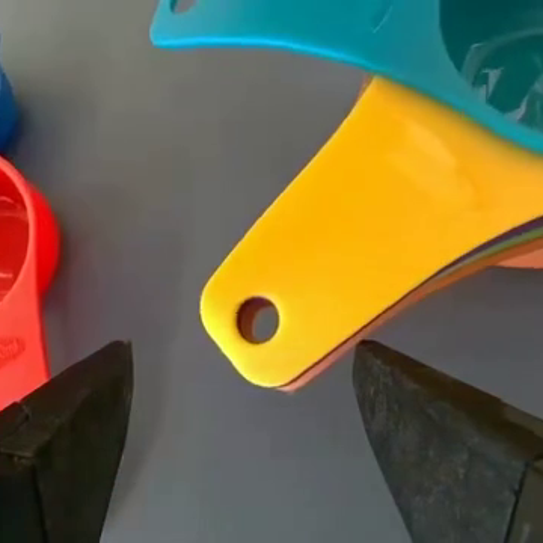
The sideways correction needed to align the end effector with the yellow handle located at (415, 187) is 1.2 inches to the right.
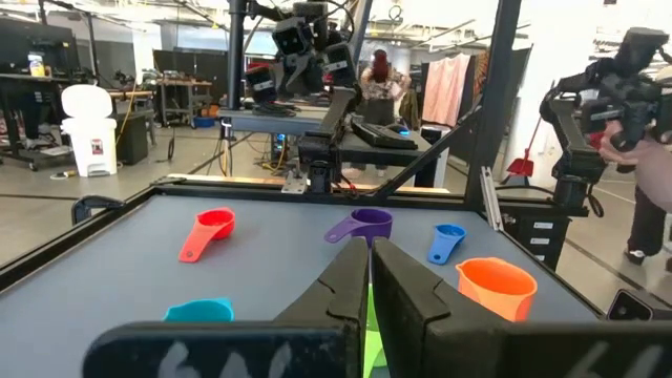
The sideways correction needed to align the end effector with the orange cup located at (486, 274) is 6.5 inches to the right.
